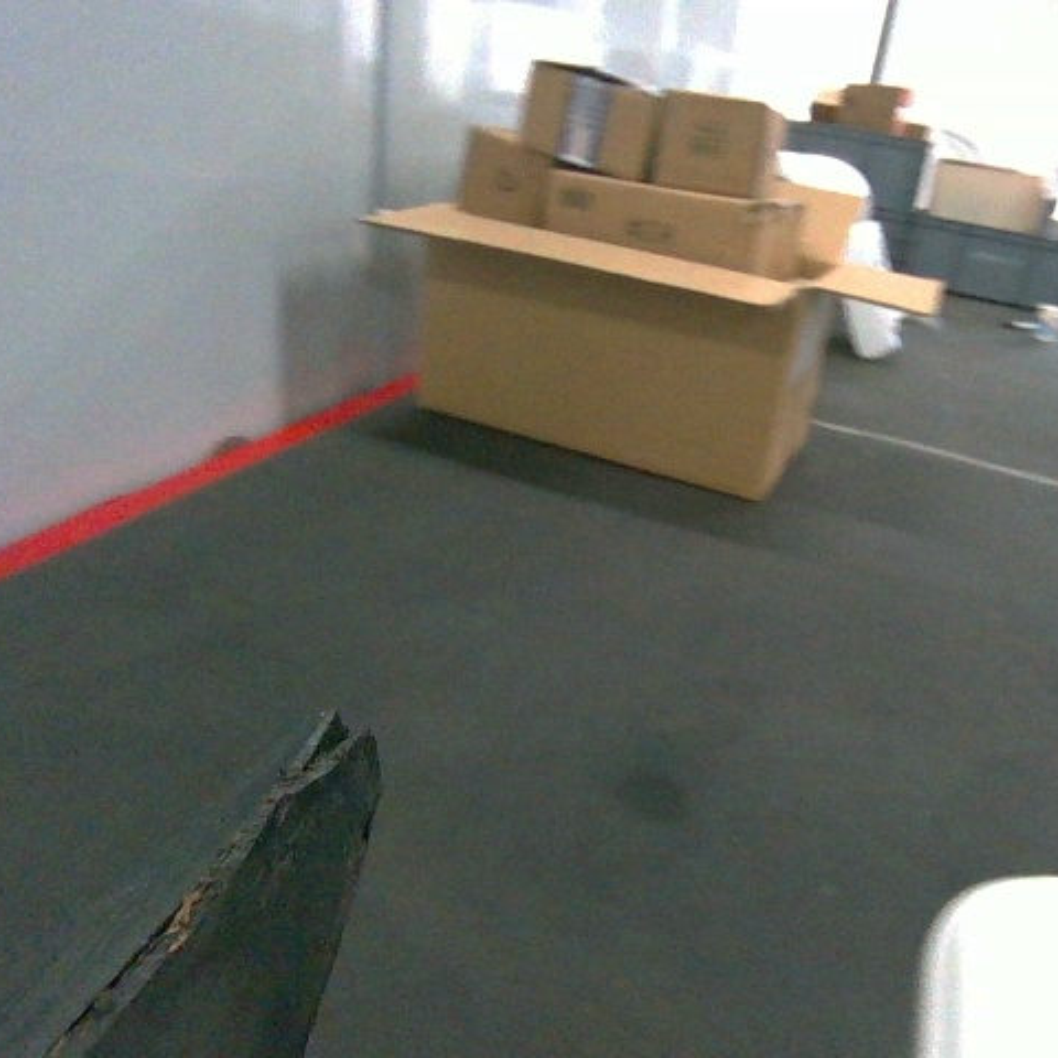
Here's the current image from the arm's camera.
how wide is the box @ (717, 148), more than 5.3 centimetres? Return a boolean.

True

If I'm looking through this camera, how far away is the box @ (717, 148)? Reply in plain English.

Seen from the camera, the box @ (717, 148) lies at a depth of 97.5 centimetres.

